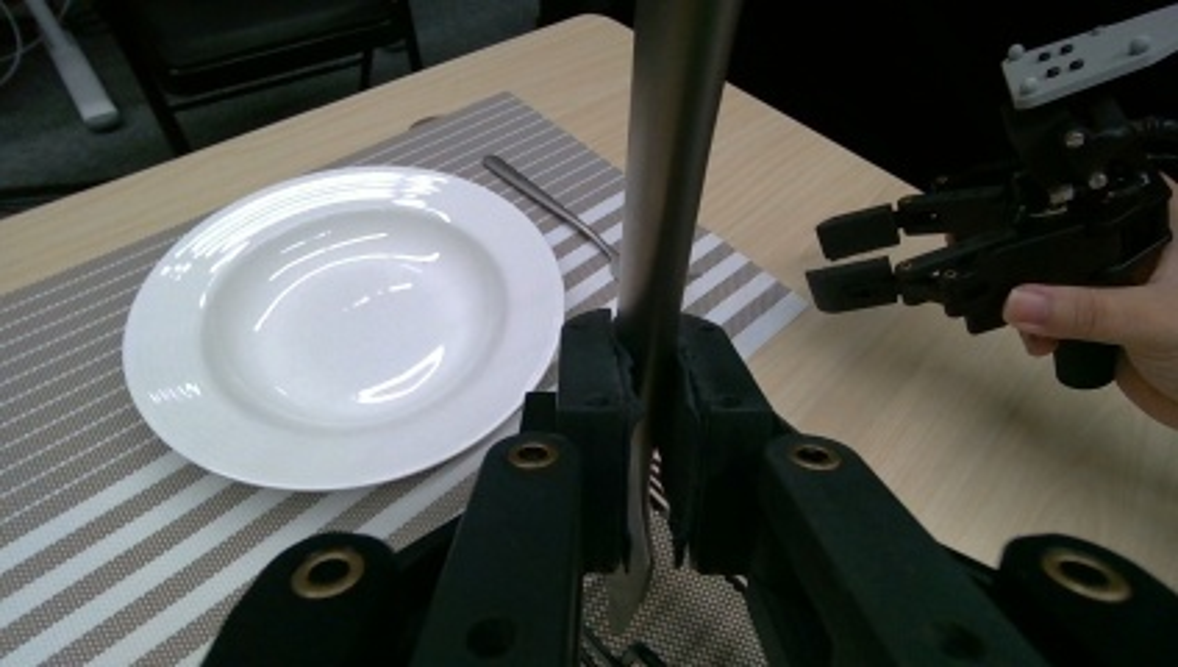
Roughly how far is the white plate at [334, 320] from the knife at [668, 179] in the actual scene? (Unit: millimeters)
Answer: roughly 299 millimetres
Which is further off, the knife or the white plate?
Answer: the white plate
Does the white plate measure less than 140 millimetres from side to side? Return a boolean.
Answer: false
